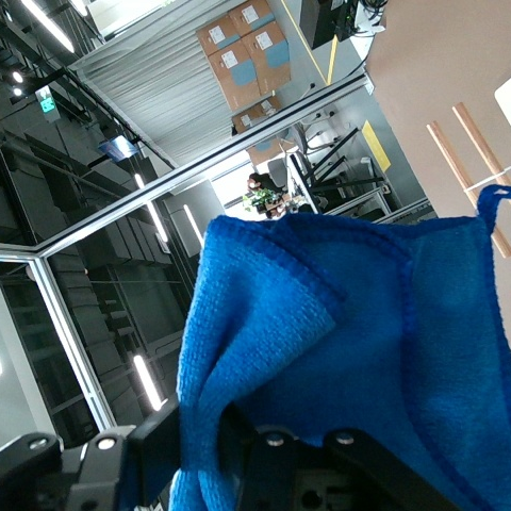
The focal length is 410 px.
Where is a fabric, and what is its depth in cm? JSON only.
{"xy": [330, 324], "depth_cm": 11.6}
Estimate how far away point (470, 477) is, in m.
0.128
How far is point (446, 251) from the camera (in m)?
0.144
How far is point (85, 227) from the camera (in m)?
1.222
